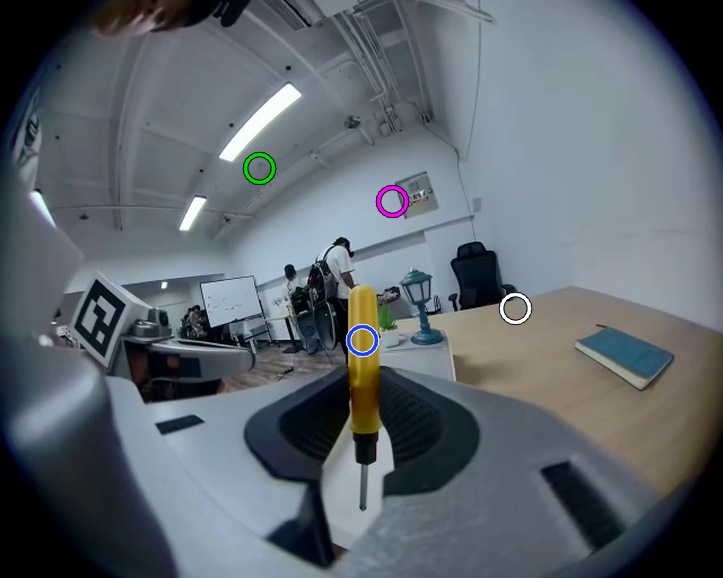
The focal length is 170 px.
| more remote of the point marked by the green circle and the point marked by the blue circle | the point marked by the green circle |
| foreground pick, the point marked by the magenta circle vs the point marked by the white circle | the point marked by the white circle |
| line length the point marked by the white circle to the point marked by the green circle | 3.73 meters |
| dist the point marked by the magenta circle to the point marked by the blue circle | 2.47 meters |
